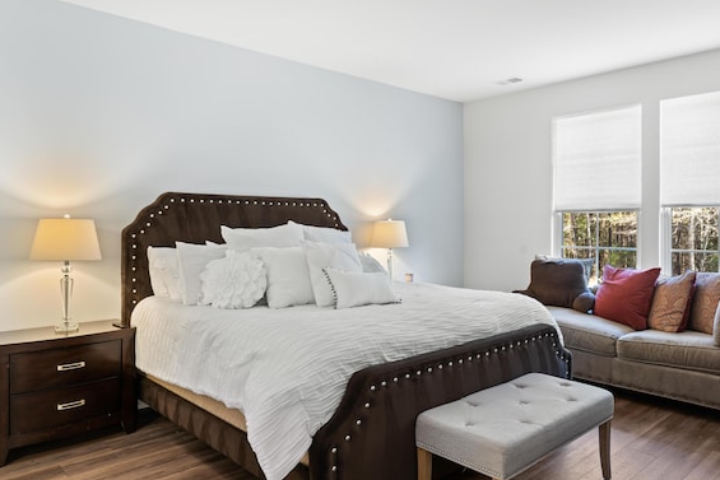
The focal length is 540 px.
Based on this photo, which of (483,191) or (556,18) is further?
(483,191)

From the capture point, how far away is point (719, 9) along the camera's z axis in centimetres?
341

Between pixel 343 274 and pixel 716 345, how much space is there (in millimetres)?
2430

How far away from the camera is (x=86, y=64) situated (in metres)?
3.49

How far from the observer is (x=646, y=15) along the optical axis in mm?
3525

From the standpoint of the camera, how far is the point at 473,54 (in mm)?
4333

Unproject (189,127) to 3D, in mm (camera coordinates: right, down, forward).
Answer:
(-1255, -825, 3969)

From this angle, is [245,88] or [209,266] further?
[245,88]

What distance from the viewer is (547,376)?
275cm

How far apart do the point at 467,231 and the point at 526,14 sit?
2958 millimetres

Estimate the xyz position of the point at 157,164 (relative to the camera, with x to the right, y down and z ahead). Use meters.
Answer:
(-1.43, -0.53, 3.83)

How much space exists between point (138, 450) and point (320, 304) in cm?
130

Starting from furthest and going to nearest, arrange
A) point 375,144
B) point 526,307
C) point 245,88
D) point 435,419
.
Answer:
point 375,144
point 245,88
point 526,307
point 435,419

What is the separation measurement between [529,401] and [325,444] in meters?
0.96

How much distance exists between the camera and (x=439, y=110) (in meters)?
5.81

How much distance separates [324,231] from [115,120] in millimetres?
1650

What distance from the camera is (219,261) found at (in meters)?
3.30

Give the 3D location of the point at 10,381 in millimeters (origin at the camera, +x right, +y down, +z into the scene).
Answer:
(-1830, 741, 2864)

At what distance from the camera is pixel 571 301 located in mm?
4578

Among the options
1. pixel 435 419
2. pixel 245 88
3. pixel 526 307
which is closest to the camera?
pixel 435 419

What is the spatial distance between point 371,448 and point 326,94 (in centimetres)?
342

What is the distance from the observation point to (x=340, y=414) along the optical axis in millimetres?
2091

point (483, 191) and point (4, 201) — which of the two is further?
point (483, 191)
